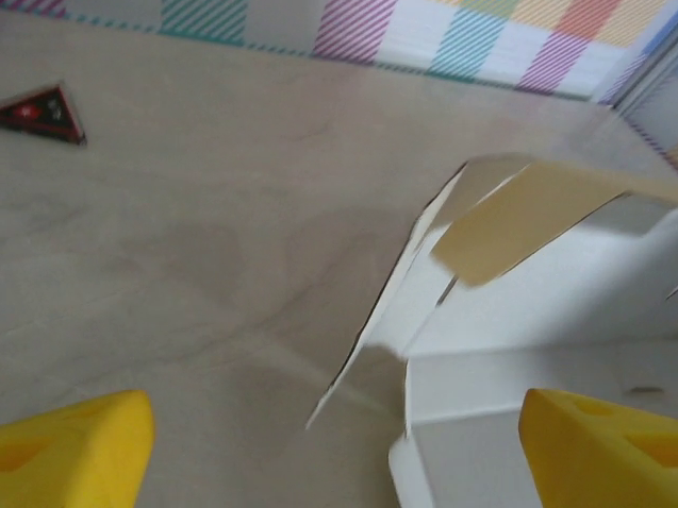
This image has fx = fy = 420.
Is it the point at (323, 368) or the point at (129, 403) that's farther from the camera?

The point at (323, 368).

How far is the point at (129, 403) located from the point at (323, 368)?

0.178m.

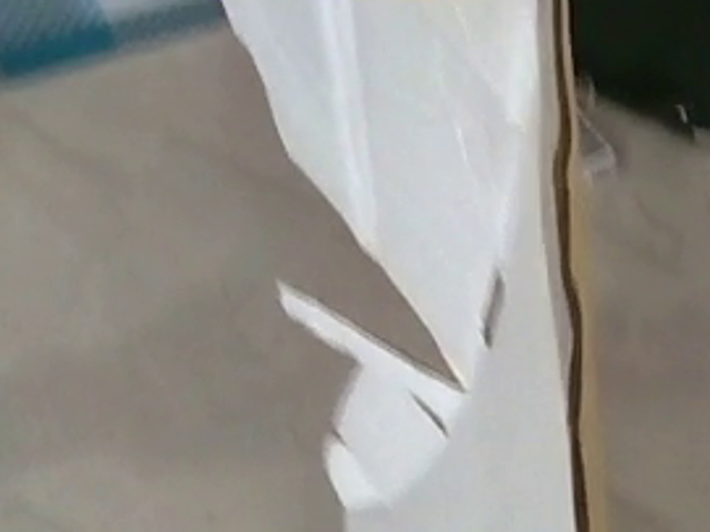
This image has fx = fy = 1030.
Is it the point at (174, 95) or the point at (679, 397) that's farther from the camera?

The point at (174, 95).

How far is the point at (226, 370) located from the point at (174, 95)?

0.232m.

